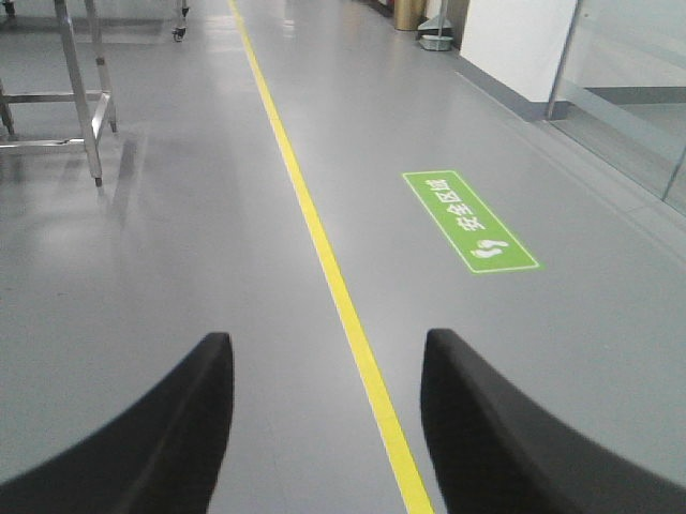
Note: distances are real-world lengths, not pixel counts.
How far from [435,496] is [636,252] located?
4.447 ft

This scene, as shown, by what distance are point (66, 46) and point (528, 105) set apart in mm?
2412

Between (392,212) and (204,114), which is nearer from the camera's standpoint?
(392,212)

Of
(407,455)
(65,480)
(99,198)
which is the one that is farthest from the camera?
(99,198)

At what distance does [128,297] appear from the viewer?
5.300 ft

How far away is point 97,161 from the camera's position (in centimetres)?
212.3

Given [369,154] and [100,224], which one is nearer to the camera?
[100,224]

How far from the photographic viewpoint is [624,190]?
96.08 inches

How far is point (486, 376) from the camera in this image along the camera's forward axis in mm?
96

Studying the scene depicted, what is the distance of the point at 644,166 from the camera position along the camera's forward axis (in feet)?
8.12

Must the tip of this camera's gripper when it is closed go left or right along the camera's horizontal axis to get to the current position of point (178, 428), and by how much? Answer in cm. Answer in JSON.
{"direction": "left", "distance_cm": 2.3}

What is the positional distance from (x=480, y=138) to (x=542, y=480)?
2.94 metres

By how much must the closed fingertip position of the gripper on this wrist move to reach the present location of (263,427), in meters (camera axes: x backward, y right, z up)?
(-1.131, -0.158, -0.429)

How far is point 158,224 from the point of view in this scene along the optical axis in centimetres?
195.4

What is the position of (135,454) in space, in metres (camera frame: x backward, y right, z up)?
(-0.071, -0.026, -0.029)

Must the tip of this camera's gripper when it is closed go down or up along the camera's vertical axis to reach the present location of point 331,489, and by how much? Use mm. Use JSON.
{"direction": "down", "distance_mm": 518}

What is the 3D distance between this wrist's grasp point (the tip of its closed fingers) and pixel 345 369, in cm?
134.2

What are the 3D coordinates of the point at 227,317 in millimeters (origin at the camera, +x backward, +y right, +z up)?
(-1558, -301, -249)

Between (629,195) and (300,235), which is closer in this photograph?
(300,235)

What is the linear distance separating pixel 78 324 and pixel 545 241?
1.63 m

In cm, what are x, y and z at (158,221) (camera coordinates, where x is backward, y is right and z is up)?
(-197.5, -63.9, 4.5)

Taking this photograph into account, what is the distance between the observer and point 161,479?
0.07 metres

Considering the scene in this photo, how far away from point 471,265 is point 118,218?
1.29 m

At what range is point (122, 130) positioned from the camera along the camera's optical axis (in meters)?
2.64

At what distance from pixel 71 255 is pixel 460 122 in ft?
7.04

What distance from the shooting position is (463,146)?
274.7 cm

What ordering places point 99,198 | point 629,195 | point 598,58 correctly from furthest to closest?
point 598,58, point 629,195, point 99,198
